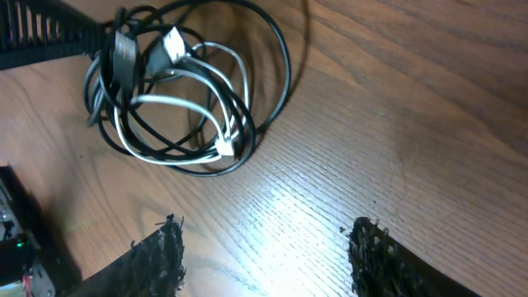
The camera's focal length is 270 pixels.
- In the wrist camera, up or down from the end effector centerline, how far is the small connector at <169, 52> in metres?
- The small connector at <169, 52> is 0.054 m up.
- Advance the TCP 0.2 m along its approach direction: would it remain short of the small connector at <169, 52>? Answer yes or no.
- no
- Estimate how far the small connector at <169, 52> sits to the left or right of the gripper tips. Measure in metres.
- 0.064 m left, more or less.
